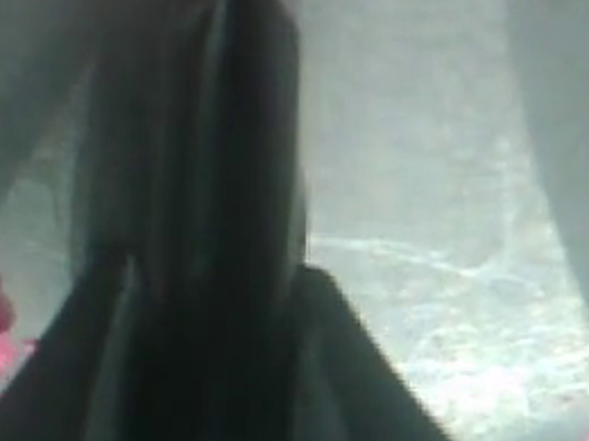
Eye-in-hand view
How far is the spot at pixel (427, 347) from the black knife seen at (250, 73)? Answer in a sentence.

The 3D distance between the spot at pixel (427, 347) and the black knife seen at (250, 73) comes to 4.2 centimeters.

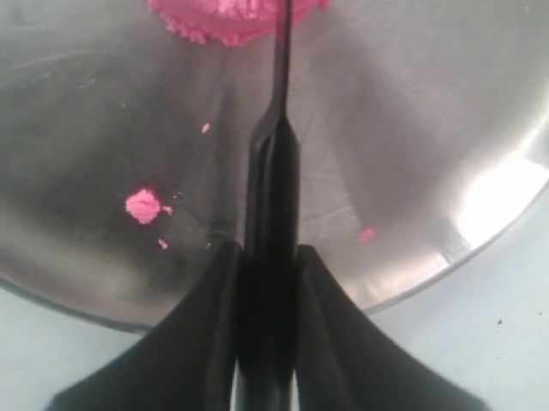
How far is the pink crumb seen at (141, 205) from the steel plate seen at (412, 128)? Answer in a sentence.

The 3D distance between the pink crumb seen at (141, 205) and the steel plate seen at (412, 128) comes to 9.8 centimeters.

